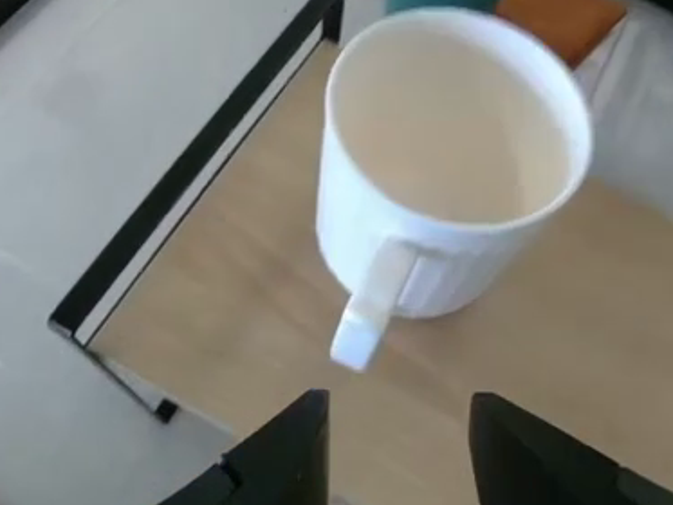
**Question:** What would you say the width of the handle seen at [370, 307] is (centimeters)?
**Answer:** 1.3

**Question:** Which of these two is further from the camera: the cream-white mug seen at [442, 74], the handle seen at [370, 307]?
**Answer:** cream-white mug

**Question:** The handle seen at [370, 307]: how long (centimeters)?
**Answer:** 4.5

